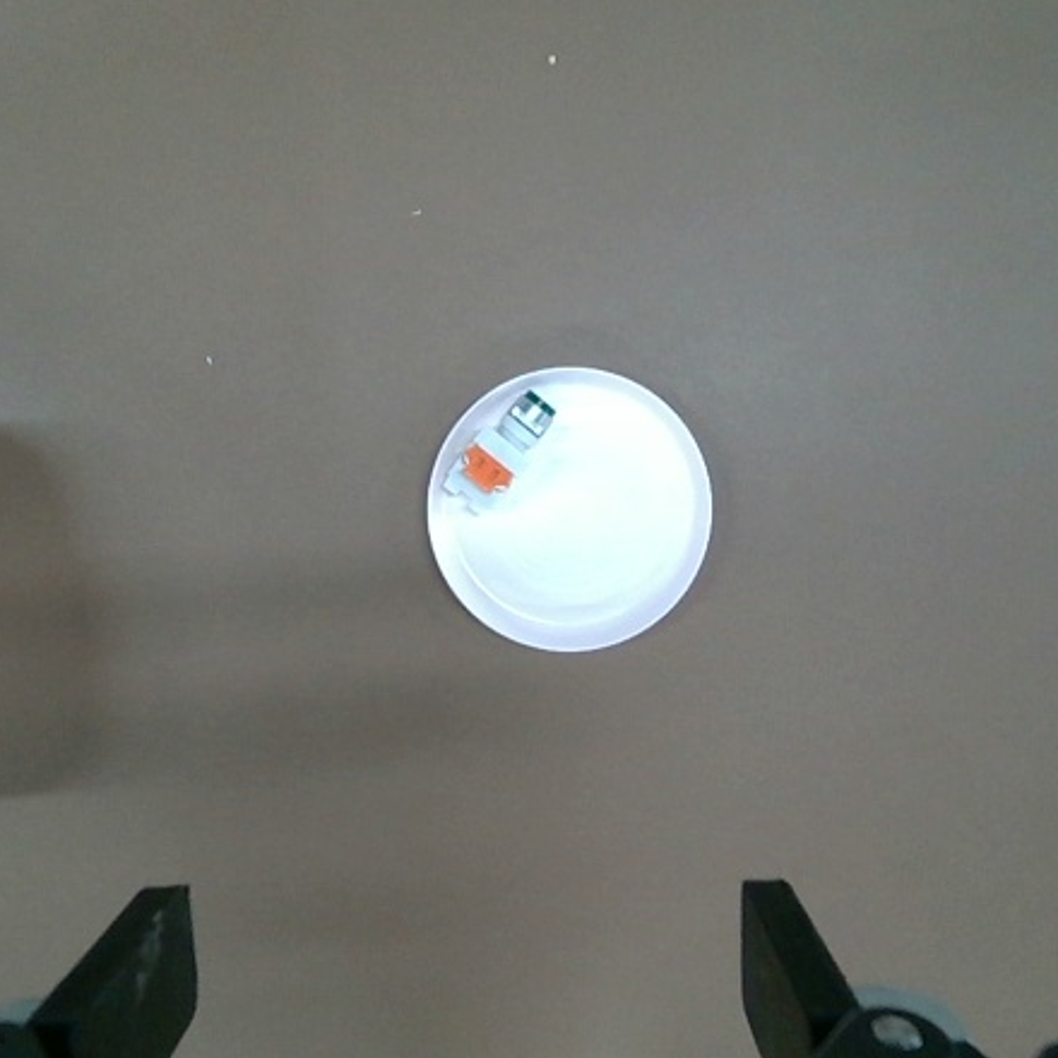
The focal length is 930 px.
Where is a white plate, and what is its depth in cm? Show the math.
Pixel: (590, 547)
Edge pixels: (429, 509), (710, 509)
Span in pixels = 710 - 429 = 281 px
Actual span ≈ 18.3 cm
Distance = focal length · actual span / span in pixels = 930 · 18.3 / 281 = 60.6 cm
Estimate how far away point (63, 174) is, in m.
0.60
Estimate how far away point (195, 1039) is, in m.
0.67
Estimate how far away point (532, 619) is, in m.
0.62
